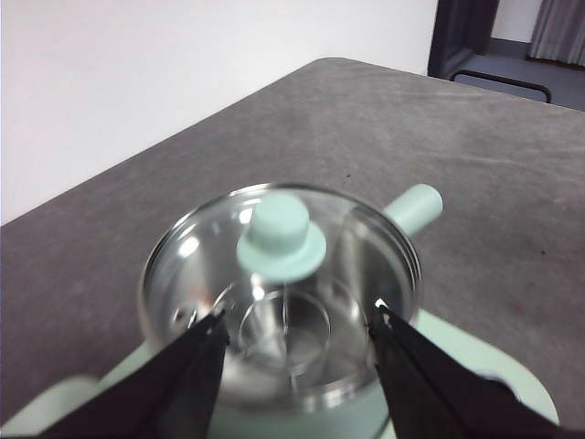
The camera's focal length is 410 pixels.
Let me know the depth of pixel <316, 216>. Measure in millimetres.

295 millimetres

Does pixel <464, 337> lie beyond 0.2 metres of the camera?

yes

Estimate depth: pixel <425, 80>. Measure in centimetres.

79 centimetres

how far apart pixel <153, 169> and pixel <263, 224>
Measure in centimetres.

42 centimetres

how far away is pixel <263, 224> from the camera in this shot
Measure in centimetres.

21 centimetres

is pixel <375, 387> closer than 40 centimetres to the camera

yes

